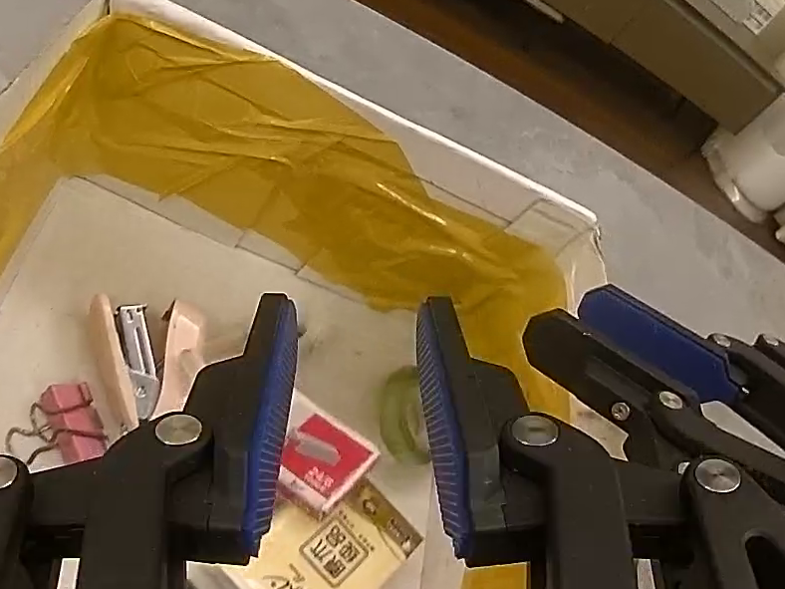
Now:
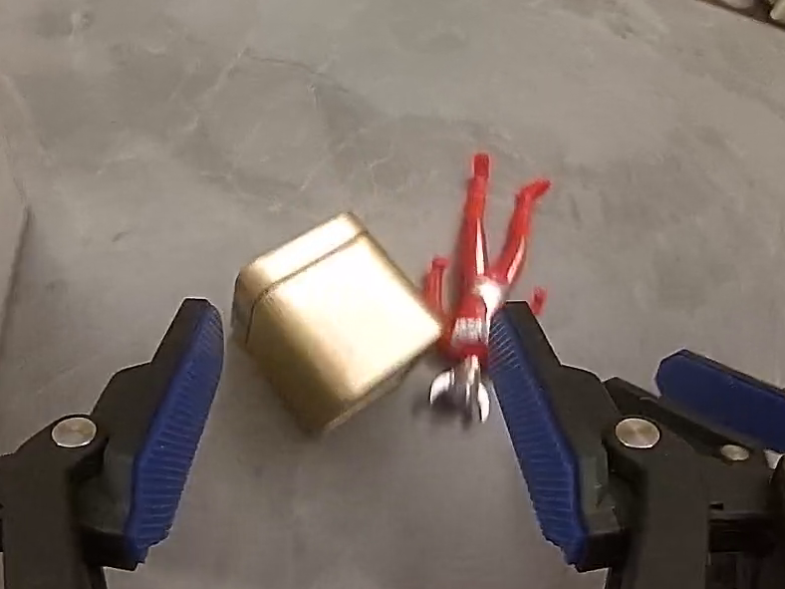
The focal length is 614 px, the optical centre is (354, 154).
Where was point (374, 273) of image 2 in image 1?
hidden
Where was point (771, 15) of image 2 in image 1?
[776, 234]
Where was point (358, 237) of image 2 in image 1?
hidden
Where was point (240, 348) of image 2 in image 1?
hidden
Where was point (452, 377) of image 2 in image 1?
hidden
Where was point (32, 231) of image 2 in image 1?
hidden
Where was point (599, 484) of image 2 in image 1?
on the gripper
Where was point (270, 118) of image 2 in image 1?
hidden
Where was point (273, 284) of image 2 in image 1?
hidden
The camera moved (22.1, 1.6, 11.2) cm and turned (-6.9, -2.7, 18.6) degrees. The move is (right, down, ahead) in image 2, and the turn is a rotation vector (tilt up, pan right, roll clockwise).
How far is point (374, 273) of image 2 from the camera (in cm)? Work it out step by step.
Same point in image 1: hidden, so can't triangulate
Depth by eye ≈ 18.8 cm
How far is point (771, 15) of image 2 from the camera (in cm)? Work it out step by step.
Same point in image 1: (776, 234)
Lens distortion: too large to triangulate
Depth by eye ≈ 159.7 cm
